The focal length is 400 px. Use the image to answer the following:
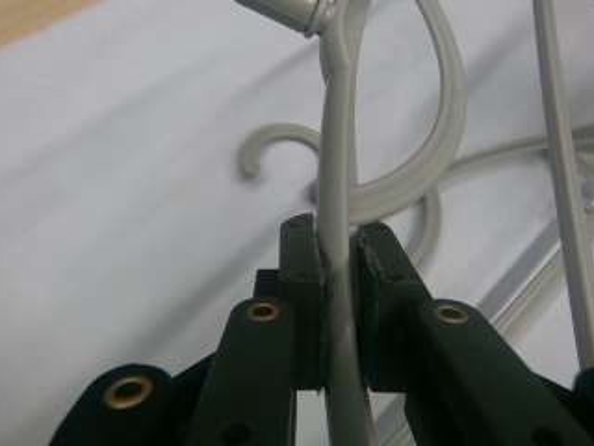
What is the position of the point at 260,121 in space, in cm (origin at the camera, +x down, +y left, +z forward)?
(-7.0, 2.5, 27.7)

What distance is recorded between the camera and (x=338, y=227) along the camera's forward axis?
0.10 metres

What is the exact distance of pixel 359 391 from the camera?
8.3cm

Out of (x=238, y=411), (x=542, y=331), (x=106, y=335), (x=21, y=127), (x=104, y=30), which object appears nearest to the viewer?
(x=238, y=411)

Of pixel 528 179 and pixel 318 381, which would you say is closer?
pixel 318 381

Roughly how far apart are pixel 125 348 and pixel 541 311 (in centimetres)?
22.5

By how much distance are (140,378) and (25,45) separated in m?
0.34

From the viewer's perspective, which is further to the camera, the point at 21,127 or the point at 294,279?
the point at 21,127

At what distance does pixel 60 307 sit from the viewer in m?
0.20

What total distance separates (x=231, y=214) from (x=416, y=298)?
0.572ft

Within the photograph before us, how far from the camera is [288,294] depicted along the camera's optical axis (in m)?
0.08

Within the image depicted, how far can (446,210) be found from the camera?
254 millimetres

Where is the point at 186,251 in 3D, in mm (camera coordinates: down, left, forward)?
(16, 62, 226)

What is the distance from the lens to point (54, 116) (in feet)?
0.88

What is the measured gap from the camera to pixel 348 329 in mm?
88

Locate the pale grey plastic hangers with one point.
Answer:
(340, 140)

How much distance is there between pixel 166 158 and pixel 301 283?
0.665ft

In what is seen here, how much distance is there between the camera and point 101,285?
21.3cm
